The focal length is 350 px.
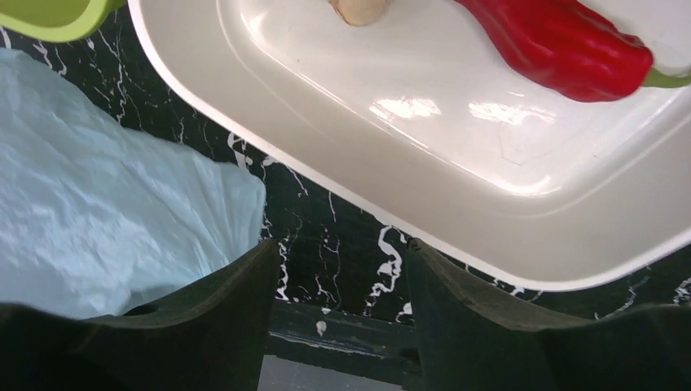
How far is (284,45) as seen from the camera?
270 millimetres

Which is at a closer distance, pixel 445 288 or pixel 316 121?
pixel 445 288

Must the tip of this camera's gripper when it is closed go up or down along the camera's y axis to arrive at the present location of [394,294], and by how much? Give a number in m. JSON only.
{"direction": "down", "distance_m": 0.087}

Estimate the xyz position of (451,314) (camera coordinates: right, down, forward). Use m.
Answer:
(0.026, 0.028, 0.086)

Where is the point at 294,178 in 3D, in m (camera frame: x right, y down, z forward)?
(-0.049, -0.019, 0.337)

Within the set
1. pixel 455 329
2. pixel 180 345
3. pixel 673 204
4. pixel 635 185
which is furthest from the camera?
pixel 635 185

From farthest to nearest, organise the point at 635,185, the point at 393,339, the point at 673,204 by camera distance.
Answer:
the point at 393,339
the point at 635,185
the point at 673,204

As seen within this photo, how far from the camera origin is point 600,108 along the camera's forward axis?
24.5 centimetres

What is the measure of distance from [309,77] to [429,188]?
0.420 ft

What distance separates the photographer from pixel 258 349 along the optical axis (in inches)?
4.57

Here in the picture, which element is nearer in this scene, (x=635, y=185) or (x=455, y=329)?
(x=455, y=329)

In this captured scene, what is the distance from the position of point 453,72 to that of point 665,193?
0.155 meters

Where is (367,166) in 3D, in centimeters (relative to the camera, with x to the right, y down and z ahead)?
(1.6, -2.4, 26.1)

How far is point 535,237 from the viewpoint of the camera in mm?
268

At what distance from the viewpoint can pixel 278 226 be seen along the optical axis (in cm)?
37.3

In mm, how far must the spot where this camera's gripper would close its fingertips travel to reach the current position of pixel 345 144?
131

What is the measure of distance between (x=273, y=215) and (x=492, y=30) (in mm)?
255

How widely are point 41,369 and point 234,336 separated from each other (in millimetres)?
55

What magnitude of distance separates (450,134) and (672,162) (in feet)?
0.464

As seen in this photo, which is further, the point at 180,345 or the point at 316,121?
the point at 316,121

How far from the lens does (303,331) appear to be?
0.458 meters

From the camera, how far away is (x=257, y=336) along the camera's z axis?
0.373 feet

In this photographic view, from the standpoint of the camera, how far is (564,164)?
270 millimetres

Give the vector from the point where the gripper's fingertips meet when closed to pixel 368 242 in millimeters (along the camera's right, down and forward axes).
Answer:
(31, 26, 208)

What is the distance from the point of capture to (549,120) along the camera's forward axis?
0.256m

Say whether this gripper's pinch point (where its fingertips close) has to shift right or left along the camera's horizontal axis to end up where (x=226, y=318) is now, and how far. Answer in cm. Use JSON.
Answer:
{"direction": "left", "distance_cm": 2.1}

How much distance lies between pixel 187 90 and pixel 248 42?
7.5 cm
